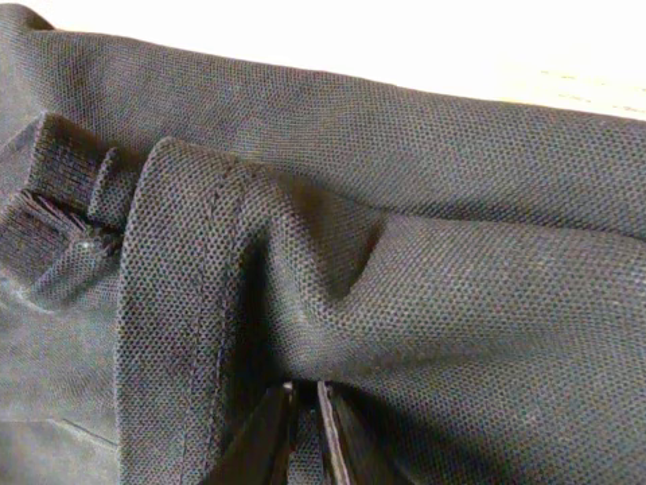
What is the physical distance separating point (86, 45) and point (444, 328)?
0.123 meters

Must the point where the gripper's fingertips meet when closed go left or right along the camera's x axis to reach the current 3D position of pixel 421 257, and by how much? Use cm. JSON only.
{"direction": "right", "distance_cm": 2.2}

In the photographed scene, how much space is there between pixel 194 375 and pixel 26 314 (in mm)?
78

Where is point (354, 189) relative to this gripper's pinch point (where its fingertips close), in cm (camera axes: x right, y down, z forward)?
(1.1, -4.6, 0.2)

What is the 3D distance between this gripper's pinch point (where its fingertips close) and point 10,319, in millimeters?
105

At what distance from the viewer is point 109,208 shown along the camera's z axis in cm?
9.5

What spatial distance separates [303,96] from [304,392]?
0.221 feet

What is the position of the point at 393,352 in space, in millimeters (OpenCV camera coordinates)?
(13, 21, 83)

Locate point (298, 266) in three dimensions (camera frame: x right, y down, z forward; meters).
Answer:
(-0.005, 0.005, 0.084)

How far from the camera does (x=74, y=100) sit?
0.400 ft

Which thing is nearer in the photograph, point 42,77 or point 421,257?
point 421,257

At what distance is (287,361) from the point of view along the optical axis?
9.2 centimetres

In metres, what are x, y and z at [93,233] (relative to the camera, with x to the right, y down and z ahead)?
(-0.051, -0.002, 0.095)

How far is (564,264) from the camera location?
76 mm

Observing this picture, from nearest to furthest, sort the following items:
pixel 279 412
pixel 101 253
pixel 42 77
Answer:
1. pixel 279 412
2. pixel 101 253
3. pixel 42 77

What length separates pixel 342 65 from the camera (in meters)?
0.115

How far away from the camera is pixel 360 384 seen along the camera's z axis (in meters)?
0.090

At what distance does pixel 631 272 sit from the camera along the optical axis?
0.241ft

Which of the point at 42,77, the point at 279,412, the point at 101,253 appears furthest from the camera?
the point at 42,77

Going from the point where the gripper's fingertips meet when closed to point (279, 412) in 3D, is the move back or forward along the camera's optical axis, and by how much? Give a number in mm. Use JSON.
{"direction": "back", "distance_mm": 19}

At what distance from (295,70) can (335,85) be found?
0.039ft

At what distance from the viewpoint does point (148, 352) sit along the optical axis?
0.087 metres

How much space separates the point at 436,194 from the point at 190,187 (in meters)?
0.049

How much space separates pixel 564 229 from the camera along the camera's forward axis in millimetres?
82

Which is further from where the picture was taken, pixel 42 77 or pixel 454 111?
pixel 42 77

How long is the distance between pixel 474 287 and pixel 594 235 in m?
0.024

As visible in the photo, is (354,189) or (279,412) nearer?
(279,412)
